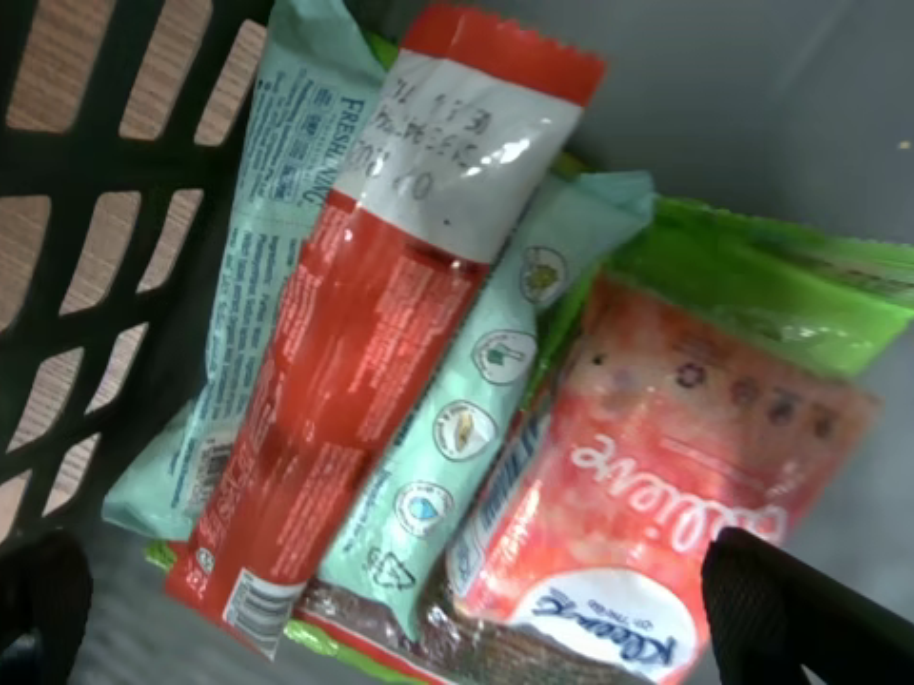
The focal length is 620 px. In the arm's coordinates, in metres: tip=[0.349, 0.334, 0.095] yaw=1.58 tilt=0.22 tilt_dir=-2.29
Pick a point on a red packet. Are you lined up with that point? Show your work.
Red packet: at (381, 326)
Where the gripper would land: (429, 441)
Offset right in the image ≈ -0.010 m
Offset up in the image ≈ 0.026 m
Image right, in the arm's axes = (cos(yaw), sin(yaw)) = (cos(1.58), sin(1.58)) = (-0.009, 1.000)
Image up, in the arm's axes = (-sin(yaw), cos(yaw)) = (-1.000, -0.009)
Move = offset right · image right + offset up · image up = -0.010 · (-0.009, 1.000) + 0.026 · (-1.000, -0.009) = (-0.026, -0.010) m
New position = tip + move = (0.349, 0.334) + (-0.026, -0.010) = (0.323, 0.324) m
Distance to move = √((-0.026)² + (-0.010)²) = 0.028 m
Lined up (within 0.02 m)? 0.028 ≥ 0.02, so no
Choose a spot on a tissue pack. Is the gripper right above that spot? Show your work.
Tissue pack: at (648, 514)
Where the gripper would land: (429, 441)
Offset right in the image ≈ 0.045 m
Offset up in the image ≈ -0.007 m
Image right, in the arm's axes = (cos(yaw), sin(yaw)) = (cos(1.58), sin(1.58)) = (-0.009, 1.000)
Image up, in the arm's axes = (-sin(yaw), cos(yaw)) = (-1.000, -0.009)
Move = offset right · image right + offset up · image up = 0.045 · (-0.009, 1.000) + (-0.007) · (-1.000, -0.009) = (0.007, 0.045) m
New position = tip + move = (0.349, 0.334) + (0.007, 0.045) = (0.356, 0.379) m
Distance to move = √(0.007² + 0.045²) = 0.046 m
Lined up (within 0.02 m)? 0.046 ≥ 0.02, so no
